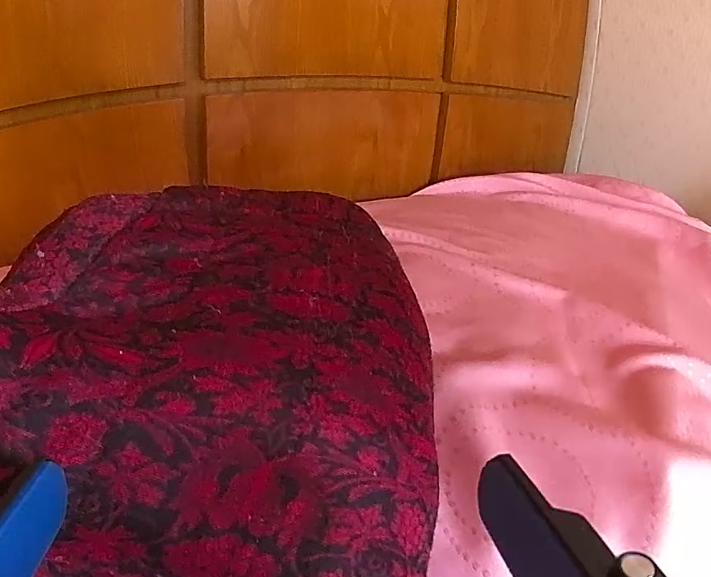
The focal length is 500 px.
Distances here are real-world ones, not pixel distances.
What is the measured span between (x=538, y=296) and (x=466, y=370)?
0.149 m

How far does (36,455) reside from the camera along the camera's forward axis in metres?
0.122

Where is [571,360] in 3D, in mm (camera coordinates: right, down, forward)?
(180, 55, 388)

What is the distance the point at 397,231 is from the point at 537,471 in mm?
343

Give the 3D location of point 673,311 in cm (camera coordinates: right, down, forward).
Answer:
(37.1, 1.8, 50.0)

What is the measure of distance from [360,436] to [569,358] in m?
0.283

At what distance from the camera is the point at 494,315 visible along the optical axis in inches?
16.99

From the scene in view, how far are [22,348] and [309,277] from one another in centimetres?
13.2

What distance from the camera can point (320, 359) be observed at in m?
0.186

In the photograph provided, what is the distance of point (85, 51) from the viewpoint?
1.630 feet

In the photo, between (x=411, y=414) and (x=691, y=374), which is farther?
(x=691, y=374)

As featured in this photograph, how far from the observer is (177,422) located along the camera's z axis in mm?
145

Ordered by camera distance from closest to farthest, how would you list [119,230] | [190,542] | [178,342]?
[190,542] < [178,342] < [119,230]

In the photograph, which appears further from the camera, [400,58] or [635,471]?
[400,58]

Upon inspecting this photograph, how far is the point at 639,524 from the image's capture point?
0.842 feet

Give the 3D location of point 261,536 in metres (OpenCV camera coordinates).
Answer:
(-0.026, 0.073, 0.134)

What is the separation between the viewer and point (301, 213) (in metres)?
0.310

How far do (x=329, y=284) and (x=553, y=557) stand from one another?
0.170 meters

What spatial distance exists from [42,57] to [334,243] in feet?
1.551

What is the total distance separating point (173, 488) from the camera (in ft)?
0.440

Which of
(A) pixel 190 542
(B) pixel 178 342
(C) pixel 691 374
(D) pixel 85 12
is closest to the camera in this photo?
(A) pixel 190 542

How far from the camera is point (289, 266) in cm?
24.1
